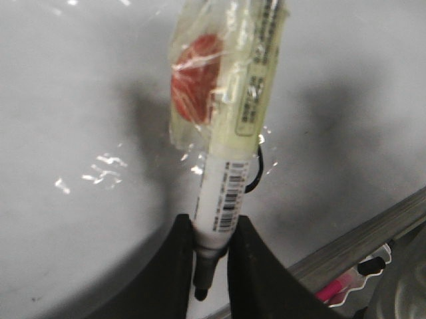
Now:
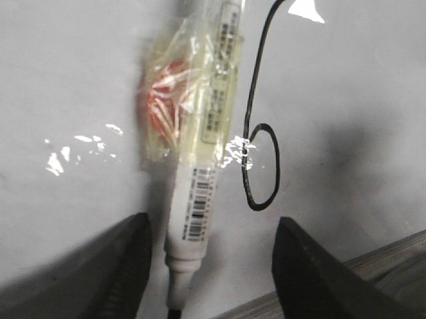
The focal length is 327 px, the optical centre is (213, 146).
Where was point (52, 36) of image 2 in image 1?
out of view
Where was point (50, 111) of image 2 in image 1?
out of view
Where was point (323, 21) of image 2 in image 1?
out of view
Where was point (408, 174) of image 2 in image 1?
[405, 124]
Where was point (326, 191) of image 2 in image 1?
[317, 159]
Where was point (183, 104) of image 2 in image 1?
moved
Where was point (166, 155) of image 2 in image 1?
moved
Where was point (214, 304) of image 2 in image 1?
[218, 295]
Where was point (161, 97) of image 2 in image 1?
moved
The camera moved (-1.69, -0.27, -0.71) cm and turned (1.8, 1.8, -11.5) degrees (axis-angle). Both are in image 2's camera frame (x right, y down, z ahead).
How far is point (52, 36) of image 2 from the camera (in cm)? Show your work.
Same point in image 1: out of view, so can't triangulate
Estimated depth ≈ 9.9 cm
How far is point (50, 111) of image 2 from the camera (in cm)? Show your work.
Same point in image 1: out of view, so can't triangulate
Estimated depth ≈ 10.2 cm
